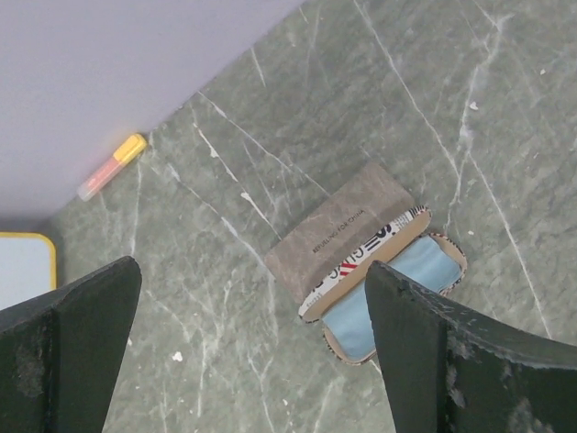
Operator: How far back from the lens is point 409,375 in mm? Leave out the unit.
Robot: 104
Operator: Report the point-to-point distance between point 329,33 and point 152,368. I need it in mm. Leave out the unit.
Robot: 468
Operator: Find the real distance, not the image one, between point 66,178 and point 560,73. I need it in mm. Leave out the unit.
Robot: 600
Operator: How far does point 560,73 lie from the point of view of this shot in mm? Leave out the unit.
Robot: 432
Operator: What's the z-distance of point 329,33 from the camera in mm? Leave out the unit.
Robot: 505
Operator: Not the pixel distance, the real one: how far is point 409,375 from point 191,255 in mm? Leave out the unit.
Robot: 407
